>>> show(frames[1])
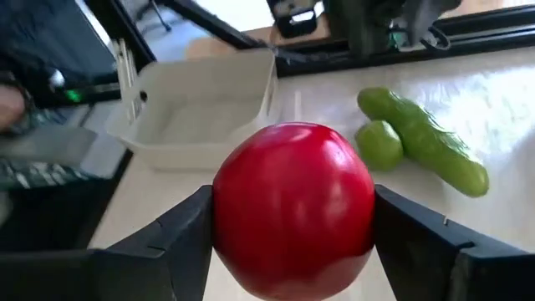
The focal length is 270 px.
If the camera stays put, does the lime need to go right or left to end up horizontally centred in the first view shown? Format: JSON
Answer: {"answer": "left"}
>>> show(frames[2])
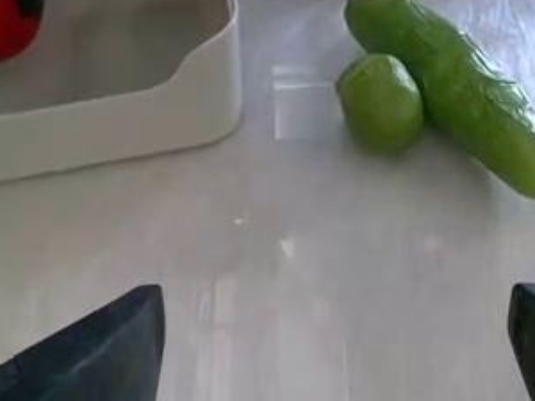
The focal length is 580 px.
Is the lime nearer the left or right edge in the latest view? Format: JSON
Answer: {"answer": "right"}
